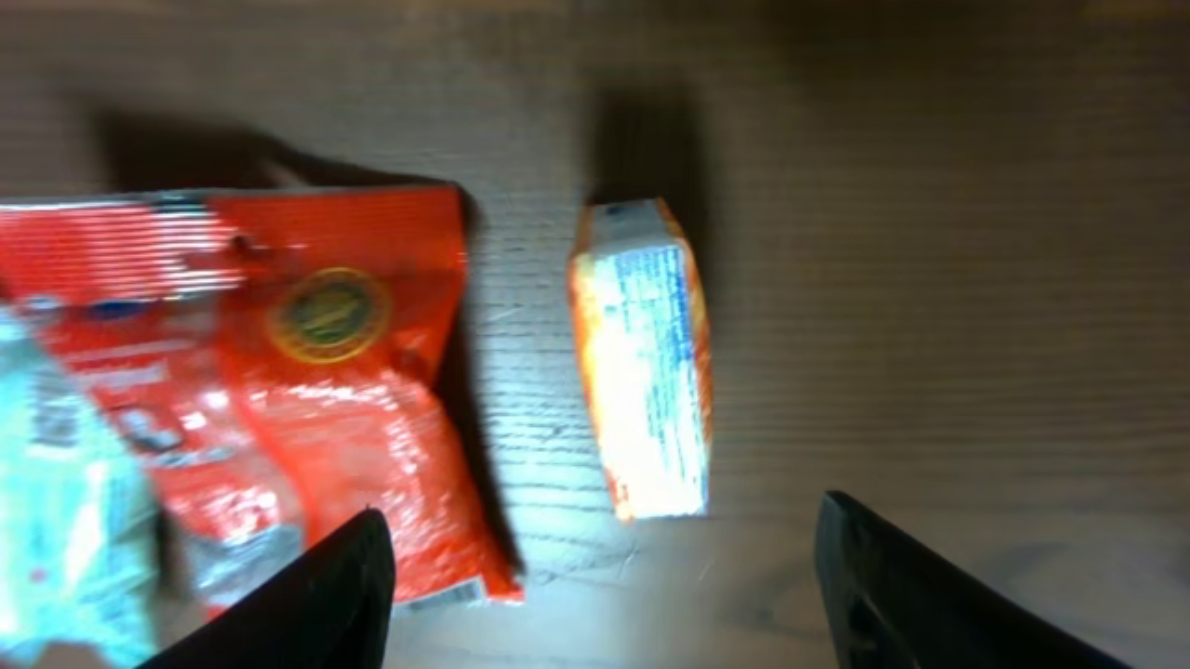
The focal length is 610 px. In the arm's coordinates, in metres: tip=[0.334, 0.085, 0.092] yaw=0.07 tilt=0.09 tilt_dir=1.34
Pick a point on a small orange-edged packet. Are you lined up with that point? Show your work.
Small orange-edged packet: at (638, 309)
Spot straight below the gripper: (584, 404)
Gap right in the picture ≈ 0.013 m
Gap up in the picture ≈ 0.025 m
Picture right, in the arm's axes = (cos(yaw), sin(yaw)) = (cos(0.07), sin(0.07)) = (0.998, 0.070)
Picture up, in the arm's axes = (-sin(yaw), cos(yaw)) = (-0.070, 0.998)
Move = gap right × picture right + gap up × picture up = 0.013 × (0.998, 0.070) + 0.025 × (-0.070, 0.998) = (0.011, 0.026) m
New position = tip + move = (0.334, 0.085) + (0.011, 0.026) = (0.345, 0.111) m
Distance to move = √(0.011² + 0.026²) = 0.028 m
Lined up (within 0.02 m)? 0.028 ≥ 0.02, so no
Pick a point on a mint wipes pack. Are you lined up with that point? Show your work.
Mint wipes pack: at (77, 495)
Spot straight below the gripper: (584, 404)
Gap right in the picture ≈ -0.158 m
Gap up in the picture ≈ -0.046 m
Picture right, in the arm's axes = (cos(yaw), sin(yaw)) = (cos(0.07), sin(0.07)) = (0.998, 0.070)
Picture up, in the arm's axes = (-sin(yaw), cos(yaw)) = (-0.070, 0.998)
Move = gap right × picture right + gap up × picture up = -0.158 × (0.998, 0.070) + (-0.046) × (-0.070, 0.998) = (-0.154, -0.057) m
New position = tip + move = (0.334, 0.085) + (-0.154, -0.057) = (0.180, 0.028) m
Distance to move = √((-0.154)² + (-0.057)²) = 0.164 m
Lined up (within 0.02 m)? 0.164 ≥ 0.02, so no
